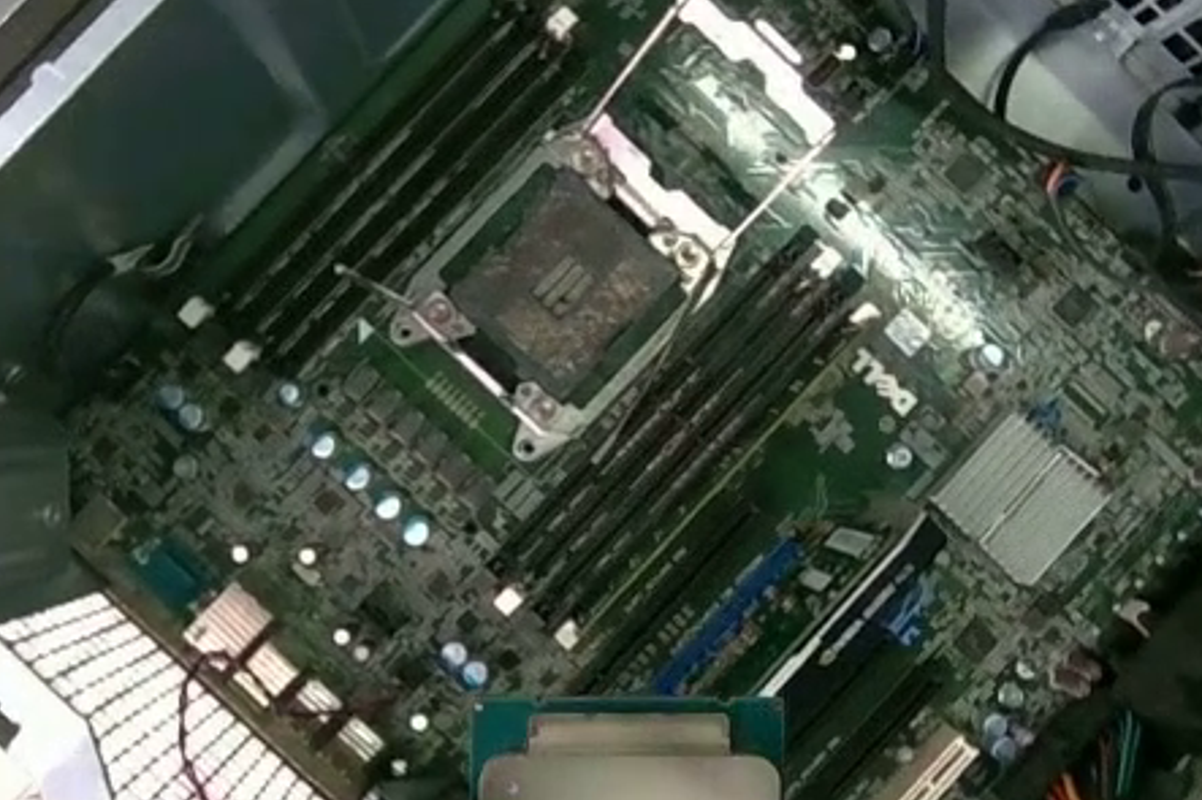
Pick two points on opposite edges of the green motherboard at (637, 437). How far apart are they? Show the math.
Physical size: about 30.5 cm
Edge pixels: (326, 140), (993, 777)
Size in pixels = sqrt((993 - 326)^2 + (777 - 140)^2) = 922 px
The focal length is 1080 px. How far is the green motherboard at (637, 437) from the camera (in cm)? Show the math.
Distance = focal length * physical size / size in pixels = 1080 * 30.5 / 922 = 35.7 cm
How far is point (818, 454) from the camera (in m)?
0.360
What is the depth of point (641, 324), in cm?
35.8
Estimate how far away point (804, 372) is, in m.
0.358
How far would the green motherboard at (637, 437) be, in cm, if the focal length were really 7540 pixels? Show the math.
Distance = focal length * physical size / size in pixels = 7540 * 30.5 / 922 = 249.4 cm
